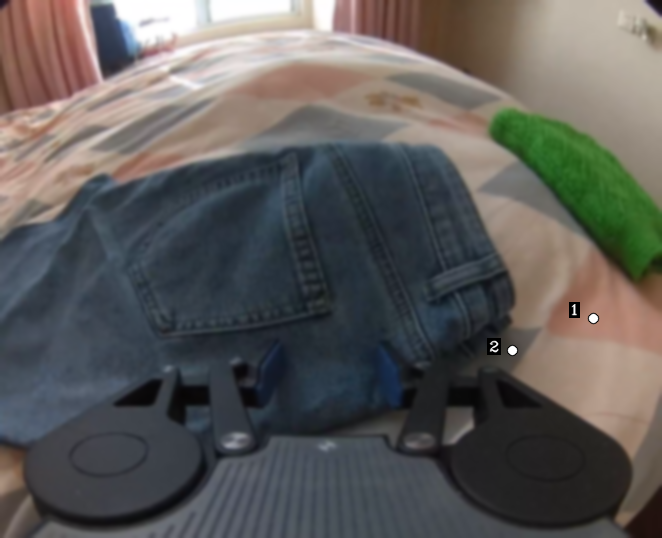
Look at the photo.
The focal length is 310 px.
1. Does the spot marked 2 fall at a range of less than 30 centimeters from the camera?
yes
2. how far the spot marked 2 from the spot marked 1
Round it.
9 centimeters
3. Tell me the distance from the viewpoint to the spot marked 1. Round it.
17 centimeters
